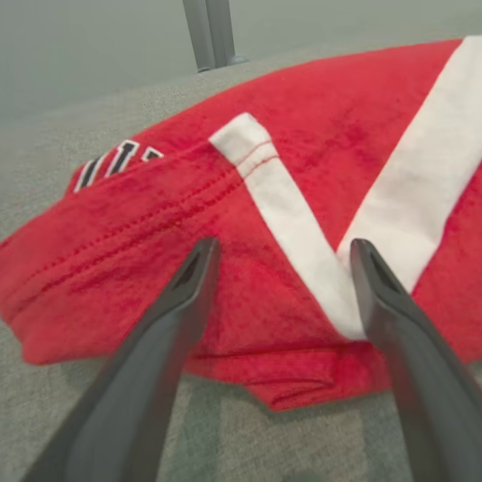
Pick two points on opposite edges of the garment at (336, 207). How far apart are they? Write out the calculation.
Actual size ≈ 11.9 cm
Edge pixels: (312, 62), (367, 393)
Size in pixels = √((367 - 312)² + (393 - 62)²) = 336 px
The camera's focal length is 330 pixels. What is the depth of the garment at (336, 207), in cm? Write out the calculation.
Distance from the camera = focal length · actual size / size in pixels = 330 · 11.9 / 336 = 11.7 cm
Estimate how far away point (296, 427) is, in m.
0.104
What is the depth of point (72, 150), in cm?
20.4
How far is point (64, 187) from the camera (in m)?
0.180
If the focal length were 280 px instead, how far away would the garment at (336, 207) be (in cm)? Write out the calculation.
Distance from the camera = focal length · actual size / size in pixels = 280 · 11.9 / 336 = 9.9 cm
